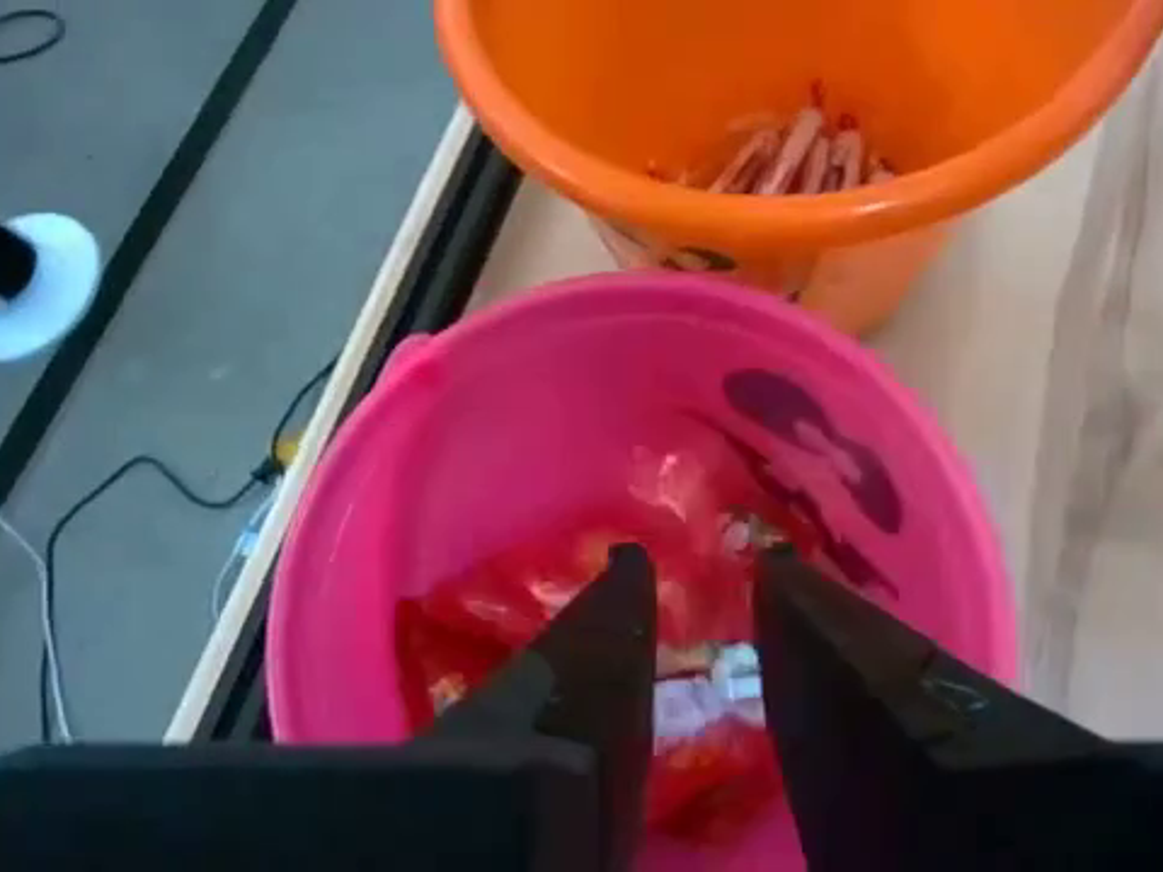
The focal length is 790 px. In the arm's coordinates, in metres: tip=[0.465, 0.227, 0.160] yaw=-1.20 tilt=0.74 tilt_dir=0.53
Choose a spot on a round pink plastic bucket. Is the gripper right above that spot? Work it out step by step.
Round pink plastic bucket: pixel (582, 461)
Where the gripper would land: (741, 678)
Error right in the picture ≈ -0.041 m
Error up in the picture ≈ 0.059 m
Picture right, in the arm's axes = (cos(yaw), sin(yaw)) = (cos(-1.20), sin(-1.20)) = (0.362, -0.932)
Picture up, in the arm's axes = (-sin(yaw), cos(yaw)) = (0.932, 0.362)
Move = error right × picture right + error up × picture up = -0.041 × (0.362, -0.932) + 0.059 × (0.932, 0.362) = (0.040, 0.060) m
New position = tip + move = (0.465, 0.227) + (0.040, 0.060) = (0.505, 0.287) m
Distance to move = √(0.040² + 0.060²) = 0.072 m
Lined up (within 0.02 m)? 0.072 ≥ 0.02, so no
